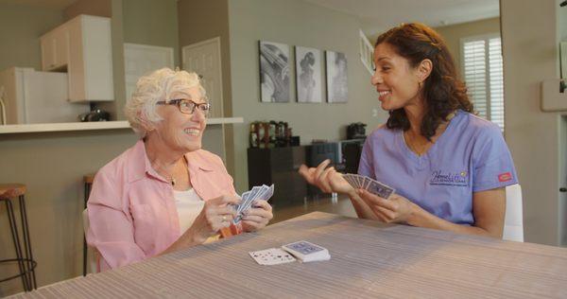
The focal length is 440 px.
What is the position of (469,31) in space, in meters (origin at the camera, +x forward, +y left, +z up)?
(9.44, -4.01, 2.54)

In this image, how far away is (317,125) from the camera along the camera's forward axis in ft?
24.3

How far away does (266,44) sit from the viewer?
254 inches

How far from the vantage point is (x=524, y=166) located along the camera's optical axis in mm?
2617

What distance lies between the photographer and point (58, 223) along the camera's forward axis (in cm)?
303

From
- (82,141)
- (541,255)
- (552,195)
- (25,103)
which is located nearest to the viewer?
(541,255)

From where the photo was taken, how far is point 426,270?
103 centimetres

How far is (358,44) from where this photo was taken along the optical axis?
8.45 metres

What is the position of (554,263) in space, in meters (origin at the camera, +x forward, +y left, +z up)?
(1.04, -0.65, -0.27)

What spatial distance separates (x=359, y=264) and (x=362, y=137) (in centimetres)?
690

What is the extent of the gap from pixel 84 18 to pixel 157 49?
1.50 metres

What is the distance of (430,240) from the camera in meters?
1.28

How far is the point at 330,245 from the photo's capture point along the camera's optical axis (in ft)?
4.17

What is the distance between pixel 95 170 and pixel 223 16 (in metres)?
3.56

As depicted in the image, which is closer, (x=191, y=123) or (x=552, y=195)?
(x=191, y=123)

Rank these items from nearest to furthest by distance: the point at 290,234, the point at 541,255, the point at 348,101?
1. the point at 541,255
2. the point at 290,234
3. the point at 348,101

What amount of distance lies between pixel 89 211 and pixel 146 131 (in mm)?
409

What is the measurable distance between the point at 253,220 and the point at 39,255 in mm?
2221

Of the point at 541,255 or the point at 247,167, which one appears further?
the point at 247,167

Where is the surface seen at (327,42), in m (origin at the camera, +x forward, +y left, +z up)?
(7.65, -0.77, 1.88)

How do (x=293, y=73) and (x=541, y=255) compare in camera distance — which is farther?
(x=293, y=73)

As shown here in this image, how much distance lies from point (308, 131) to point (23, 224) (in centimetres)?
493

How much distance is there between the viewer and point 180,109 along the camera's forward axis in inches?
67.5
